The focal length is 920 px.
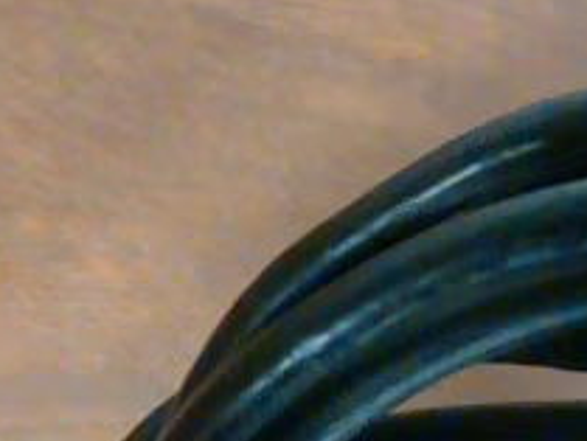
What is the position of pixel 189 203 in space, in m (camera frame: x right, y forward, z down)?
(-0.034, 0.291, -0.005)

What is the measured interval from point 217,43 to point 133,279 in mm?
82

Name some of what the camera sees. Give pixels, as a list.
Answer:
- strands [571,271]

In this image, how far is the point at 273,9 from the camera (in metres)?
0.313

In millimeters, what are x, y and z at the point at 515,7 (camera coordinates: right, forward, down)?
(79, 358, -77)

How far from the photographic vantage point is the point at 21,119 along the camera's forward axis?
0.270m

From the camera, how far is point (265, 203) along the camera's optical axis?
0.993 ft

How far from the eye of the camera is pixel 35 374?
0.862ft

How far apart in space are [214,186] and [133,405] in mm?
75

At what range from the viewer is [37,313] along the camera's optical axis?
26.5cm

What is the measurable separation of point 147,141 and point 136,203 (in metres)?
0.020

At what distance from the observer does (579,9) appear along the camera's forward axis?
0.371 meters

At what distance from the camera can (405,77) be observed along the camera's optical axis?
0.333 metres

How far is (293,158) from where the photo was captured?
0.310 metres

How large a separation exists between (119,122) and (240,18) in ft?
0.182
